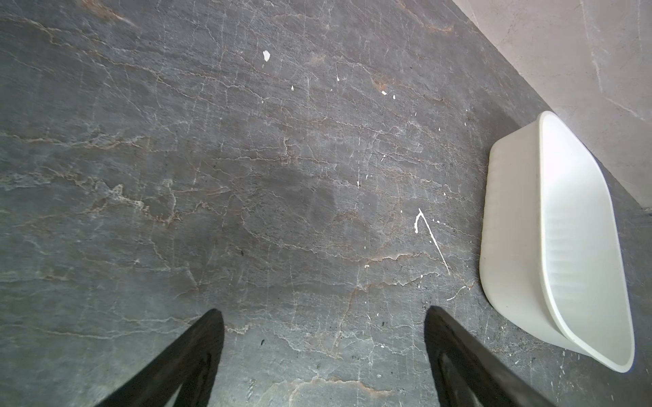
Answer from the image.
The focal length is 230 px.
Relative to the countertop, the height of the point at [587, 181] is 2.0 inches.
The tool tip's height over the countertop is 2.8 inches.
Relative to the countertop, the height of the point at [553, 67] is 1.3 inches.
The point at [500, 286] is 1.0 inches above the countertop.
